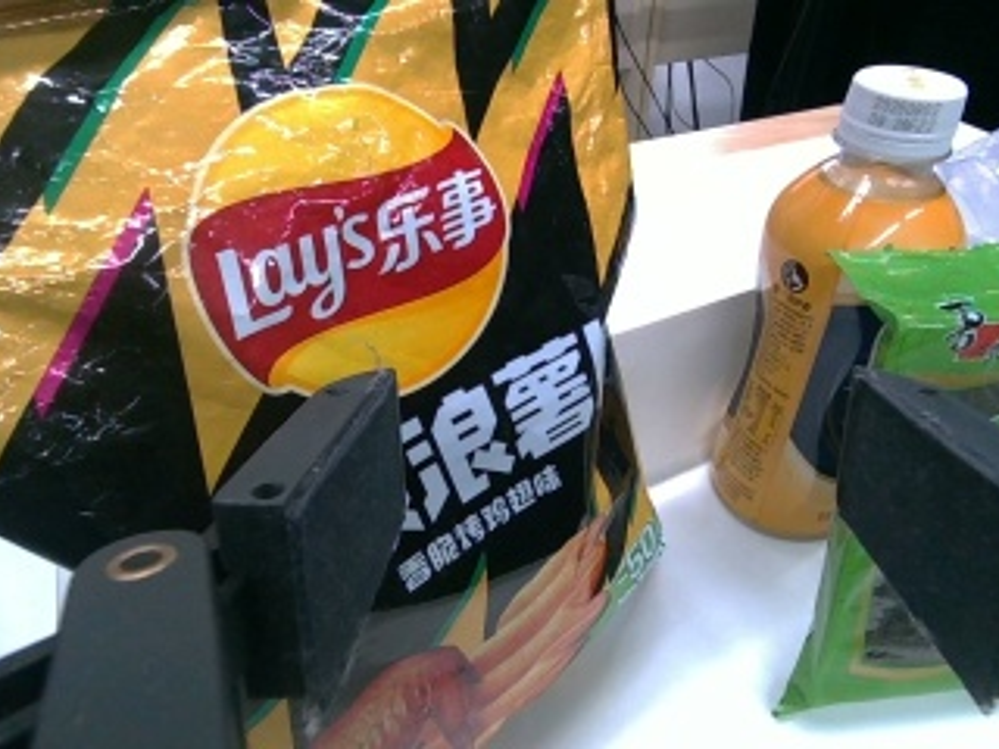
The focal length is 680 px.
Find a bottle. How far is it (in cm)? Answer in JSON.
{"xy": [866, 201], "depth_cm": 19.5}
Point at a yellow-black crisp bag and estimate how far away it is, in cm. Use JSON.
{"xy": [241, 201], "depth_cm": 11.1}
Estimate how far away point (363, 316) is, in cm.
12.3
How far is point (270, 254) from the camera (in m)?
0.113
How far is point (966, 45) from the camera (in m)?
1.308
